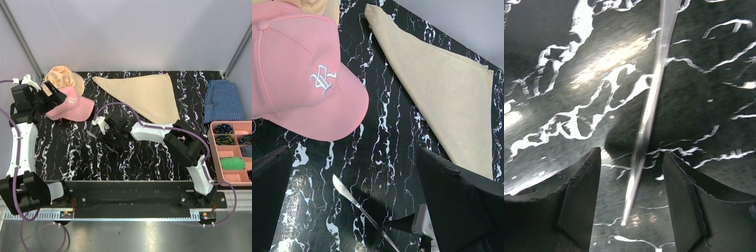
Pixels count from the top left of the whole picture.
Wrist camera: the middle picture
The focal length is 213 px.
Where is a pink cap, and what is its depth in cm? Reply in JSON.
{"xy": [276, 73], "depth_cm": 25.8}
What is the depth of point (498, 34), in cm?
58.2
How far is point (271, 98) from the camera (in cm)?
26.6
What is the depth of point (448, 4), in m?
0.511
